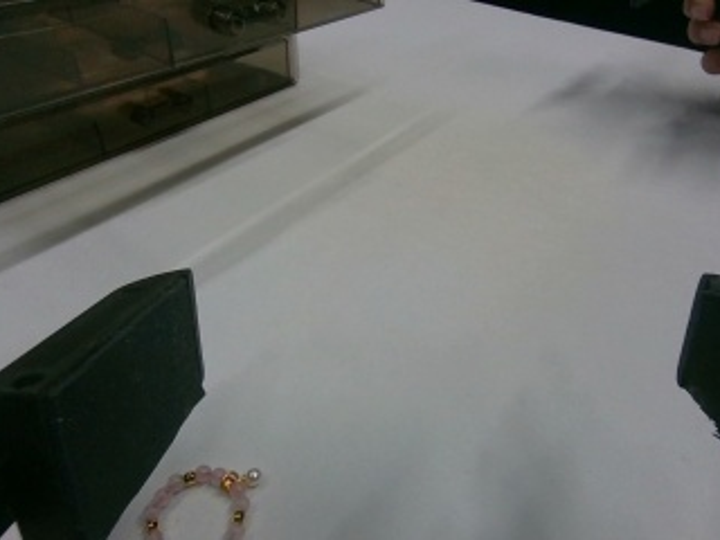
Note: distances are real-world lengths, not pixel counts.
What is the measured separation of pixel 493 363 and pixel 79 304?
6.17 inches

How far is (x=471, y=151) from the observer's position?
0.975ft

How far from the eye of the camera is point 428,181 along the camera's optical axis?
0.884 feet

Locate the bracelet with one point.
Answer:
(196, 507)

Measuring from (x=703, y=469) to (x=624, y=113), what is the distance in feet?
0.948

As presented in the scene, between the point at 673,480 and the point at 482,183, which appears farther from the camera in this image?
the point at 482,183

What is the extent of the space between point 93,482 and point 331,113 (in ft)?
0.970

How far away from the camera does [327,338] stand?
0.600 feet

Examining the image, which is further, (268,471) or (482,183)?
(482,183)

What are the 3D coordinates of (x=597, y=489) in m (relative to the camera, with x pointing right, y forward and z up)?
(0.072, 0.142, -0.066)

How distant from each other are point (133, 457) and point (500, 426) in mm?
119

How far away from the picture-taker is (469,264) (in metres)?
0.217

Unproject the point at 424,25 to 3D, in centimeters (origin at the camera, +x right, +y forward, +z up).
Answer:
(6.7, 49.7, 25.1)

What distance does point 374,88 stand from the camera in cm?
36.5

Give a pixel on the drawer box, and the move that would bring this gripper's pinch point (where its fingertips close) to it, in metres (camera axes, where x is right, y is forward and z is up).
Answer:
(86, 77), offset (-0.110, 0.059, 0.073)

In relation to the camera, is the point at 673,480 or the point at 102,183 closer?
the point at 673,480

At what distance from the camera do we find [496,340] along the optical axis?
0.604 feet

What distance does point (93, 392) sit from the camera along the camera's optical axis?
0.210ft

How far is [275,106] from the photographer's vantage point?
0.332 meters
